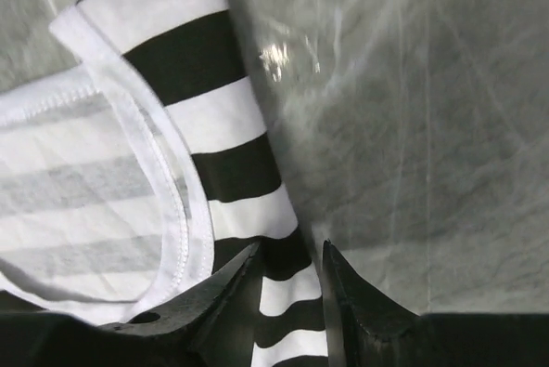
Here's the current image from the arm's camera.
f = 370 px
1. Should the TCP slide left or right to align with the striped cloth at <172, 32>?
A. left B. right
A. left
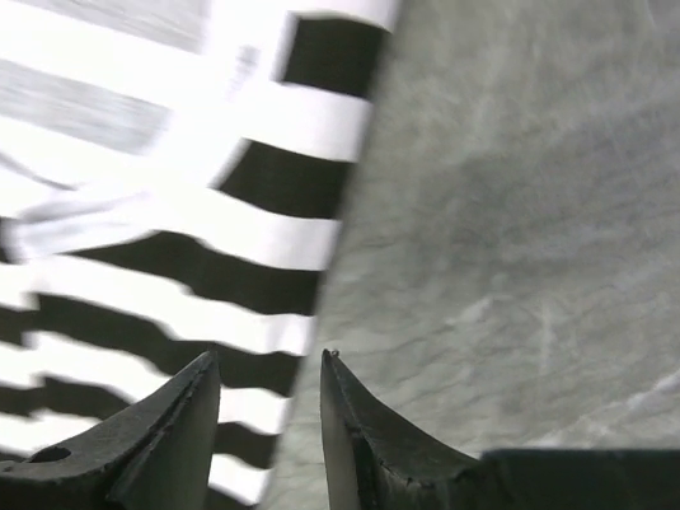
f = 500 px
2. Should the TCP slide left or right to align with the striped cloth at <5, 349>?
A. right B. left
B. left
